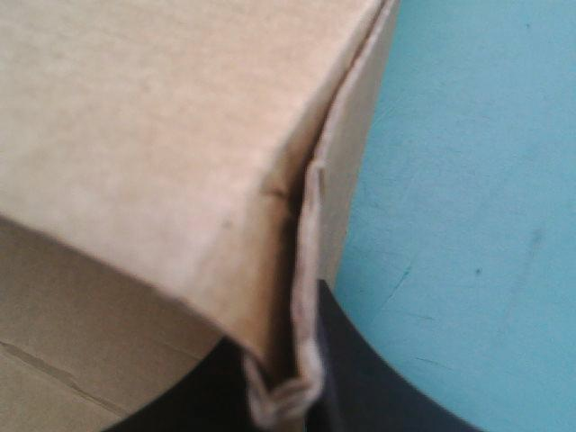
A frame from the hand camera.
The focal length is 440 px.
Of point [401, 40] and point [536, 228], nearest the camera position is point [536, 228].
The picture puts point [362, 171] at a depth of 27.5 centimeters.
Along the viewing axis, point [426, 22] lies beyond point [544, 238] by 6.6 centimeters.
The real-world distance between point [544, 238] and point [362, 171] is approximately 10.5 centimeters.
